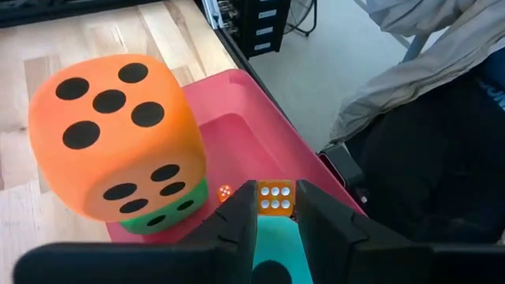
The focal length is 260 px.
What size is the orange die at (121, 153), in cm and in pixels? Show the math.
Actual span ≈ 10.1 cm
Opposite edges: (84, 61), (145, 213)
Span in pixels = √((145 − 84)² + (213 − 61)²) = 164 px
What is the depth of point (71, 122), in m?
0.13
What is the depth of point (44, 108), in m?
0.13
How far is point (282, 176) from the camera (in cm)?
30.0
